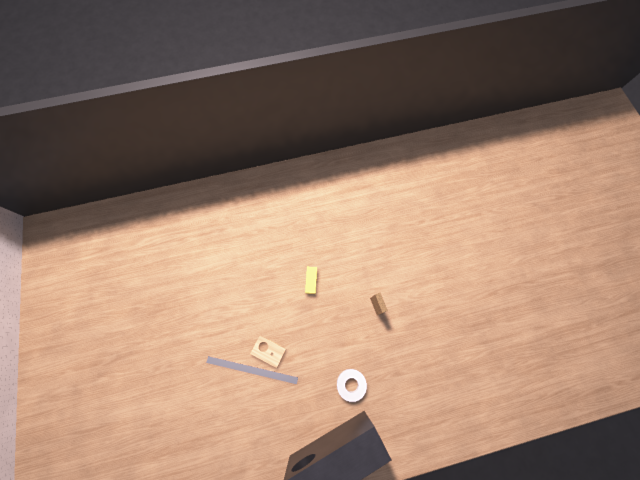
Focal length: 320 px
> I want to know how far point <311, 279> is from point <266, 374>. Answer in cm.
24.8
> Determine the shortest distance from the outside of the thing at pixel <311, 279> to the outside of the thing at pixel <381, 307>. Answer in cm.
14.0
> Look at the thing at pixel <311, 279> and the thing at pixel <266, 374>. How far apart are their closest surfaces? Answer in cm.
19.6
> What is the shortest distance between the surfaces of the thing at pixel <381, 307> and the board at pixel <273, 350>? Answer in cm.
23.8
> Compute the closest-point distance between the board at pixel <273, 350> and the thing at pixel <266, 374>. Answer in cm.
1.0
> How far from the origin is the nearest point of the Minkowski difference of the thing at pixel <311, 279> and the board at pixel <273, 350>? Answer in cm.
14.0
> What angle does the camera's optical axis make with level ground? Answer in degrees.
72
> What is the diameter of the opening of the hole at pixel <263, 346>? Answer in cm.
2.4
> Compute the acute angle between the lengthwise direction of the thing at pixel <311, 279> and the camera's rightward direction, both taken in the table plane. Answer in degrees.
86
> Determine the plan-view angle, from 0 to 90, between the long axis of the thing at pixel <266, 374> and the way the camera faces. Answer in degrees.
79
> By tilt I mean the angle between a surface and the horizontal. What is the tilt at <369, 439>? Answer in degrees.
0
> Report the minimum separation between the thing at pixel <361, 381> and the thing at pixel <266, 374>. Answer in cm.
9.2
